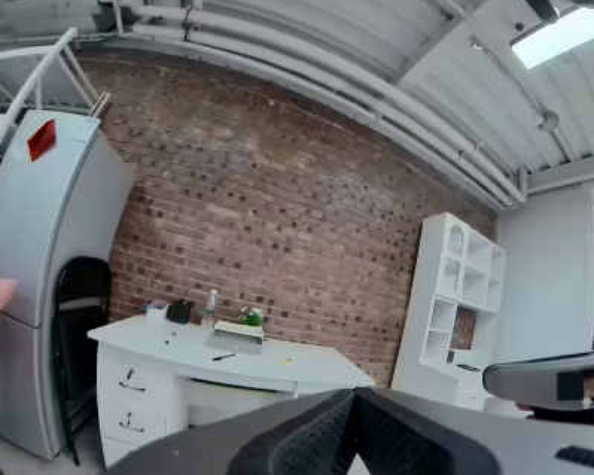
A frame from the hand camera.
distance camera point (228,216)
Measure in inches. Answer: 57.8 in
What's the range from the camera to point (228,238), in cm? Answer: 144.3 cm
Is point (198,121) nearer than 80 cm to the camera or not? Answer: No
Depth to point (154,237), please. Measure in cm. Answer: 134.8 cm
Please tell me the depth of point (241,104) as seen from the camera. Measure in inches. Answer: 63.6 in
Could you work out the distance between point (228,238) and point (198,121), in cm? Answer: 86.6 cm
